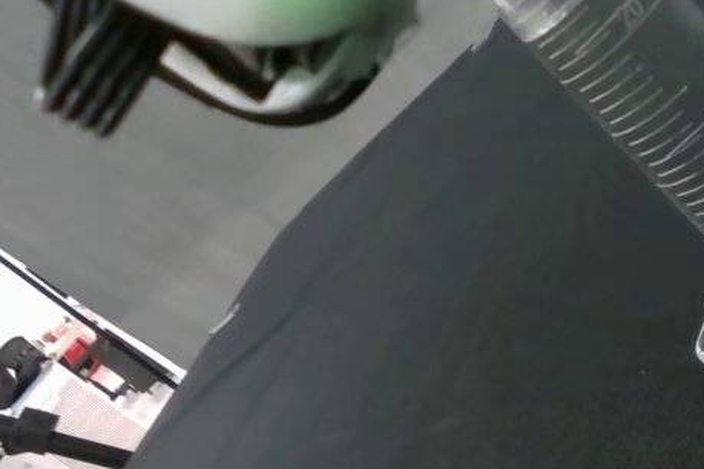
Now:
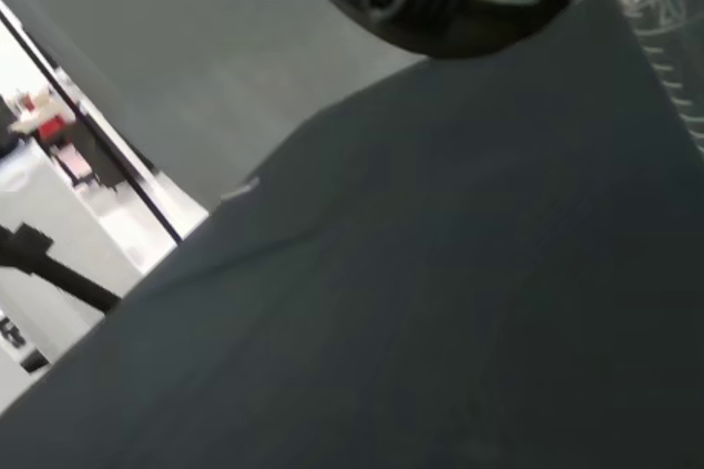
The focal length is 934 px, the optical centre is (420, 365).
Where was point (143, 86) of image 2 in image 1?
[138, 278]
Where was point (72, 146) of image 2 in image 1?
[102, 365]
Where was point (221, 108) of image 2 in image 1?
[214, 275]
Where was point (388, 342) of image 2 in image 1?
[358, 372]
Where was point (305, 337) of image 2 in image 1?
[289, 403]
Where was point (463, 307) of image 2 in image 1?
[419, 314]
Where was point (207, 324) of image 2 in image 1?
[207, 433]
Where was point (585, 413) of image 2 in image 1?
[534, 345]
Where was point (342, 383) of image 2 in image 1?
[323, 424]
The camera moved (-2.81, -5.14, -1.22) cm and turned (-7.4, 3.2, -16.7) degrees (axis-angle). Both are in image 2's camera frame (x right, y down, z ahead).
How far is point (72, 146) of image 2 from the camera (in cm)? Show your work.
In image 1: (102, 365)
Lens distortion: small
Without the rotation = (102, 365) rotated by (7.4, -3.2, 16.7) degrees = (70, 141)
Parallax in y = 141 − 146 = -5 px, too small to triangulate
Depth ≈ 655.8 cm
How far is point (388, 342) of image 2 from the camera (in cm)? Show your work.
In image 1: (358, 372)
Lens distortion: small
Without the rotation = (358, 372) rotated by (7.4, -3.2, 16.7) degrees = (324, 226)
Parallax in y = 226 − 342 = -116 px
Pixels from centre = 226 − 365 = -139 px
Depth = (focal length × move down − pixels from centre × move ahead) / parallax = (934 × (-5.14) − (-139) × (-1.22)) / (-116) = (-4800.76 − 169.58) / (-116) = -4970.34 / (-116) = 42.8 cm
